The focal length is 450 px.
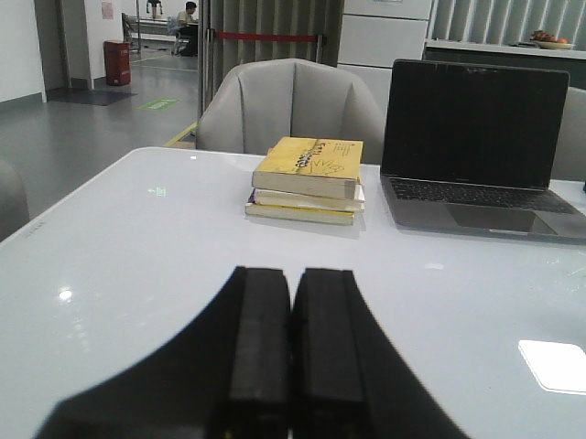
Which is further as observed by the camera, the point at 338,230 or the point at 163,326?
the point at 338,230

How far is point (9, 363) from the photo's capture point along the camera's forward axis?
13.75 inches

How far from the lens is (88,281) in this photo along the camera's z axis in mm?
461

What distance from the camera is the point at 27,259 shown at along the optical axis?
492mm

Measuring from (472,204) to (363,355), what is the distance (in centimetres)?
68.4

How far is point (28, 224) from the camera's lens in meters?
0.566

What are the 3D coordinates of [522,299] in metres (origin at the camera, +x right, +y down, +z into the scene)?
(0.244, 0.107, 0.484)

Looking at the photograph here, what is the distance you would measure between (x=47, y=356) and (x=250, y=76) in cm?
90.2

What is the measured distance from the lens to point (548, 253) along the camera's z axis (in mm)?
587

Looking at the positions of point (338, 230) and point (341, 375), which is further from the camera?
point (338, 230)

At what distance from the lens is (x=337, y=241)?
58.1 centimetres

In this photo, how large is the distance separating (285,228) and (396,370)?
53.0cm

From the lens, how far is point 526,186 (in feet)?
2.665

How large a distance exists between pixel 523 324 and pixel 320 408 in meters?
0.442

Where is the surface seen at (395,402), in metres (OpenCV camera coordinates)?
(0.016, 0.032, 0.071)

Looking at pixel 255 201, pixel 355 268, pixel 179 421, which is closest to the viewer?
pixel 179 421

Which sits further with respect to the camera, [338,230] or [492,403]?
[338,230]

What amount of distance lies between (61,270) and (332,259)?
0.974 feet

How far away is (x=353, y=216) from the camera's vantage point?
0.662m

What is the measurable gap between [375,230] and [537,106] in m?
0.406

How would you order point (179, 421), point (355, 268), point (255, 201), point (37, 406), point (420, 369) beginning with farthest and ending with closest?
point (255, 201) > point (355, 268) > point (420, 369) > point (37, 406) > point (179, 421)

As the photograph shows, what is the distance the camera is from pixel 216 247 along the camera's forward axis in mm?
546

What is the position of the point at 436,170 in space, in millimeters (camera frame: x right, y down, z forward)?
(258, -52, 815)
